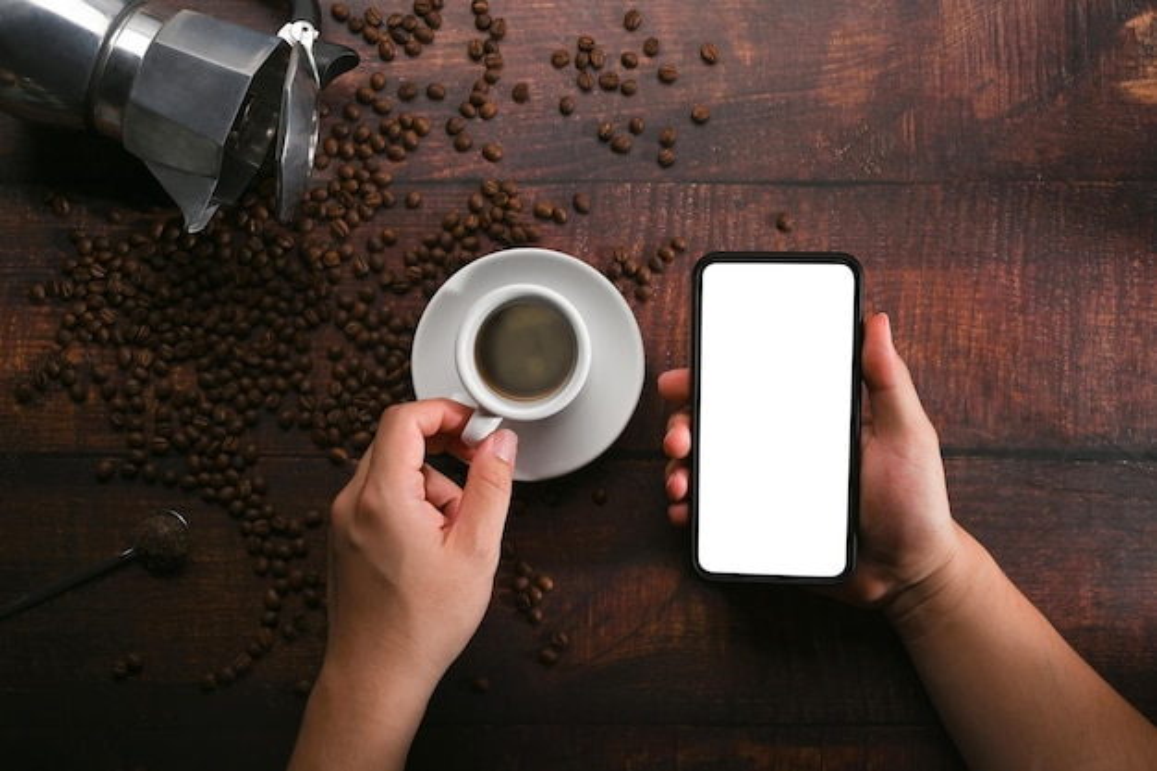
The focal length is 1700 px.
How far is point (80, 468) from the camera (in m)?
0.887
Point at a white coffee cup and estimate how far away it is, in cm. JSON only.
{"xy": [520, 357], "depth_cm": 83.4}
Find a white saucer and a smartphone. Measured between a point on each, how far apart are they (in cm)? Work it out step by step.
White saucer: pixel (605, 368), depth ≈ 83.6 cm
Smartphone: pixel (777, 416), depth ≈ 78.4 cm
Offset across the image ≈ 8.2 cm
Depth offset = 83.6 − 78.4 = 5.2 cm
Distance = √(offset across the image² + depth offset²) = √(8.2² + 5.2²) = 9.7 cm
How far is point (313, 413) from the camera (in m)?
0.877
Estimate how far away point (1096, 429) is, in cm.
87.7
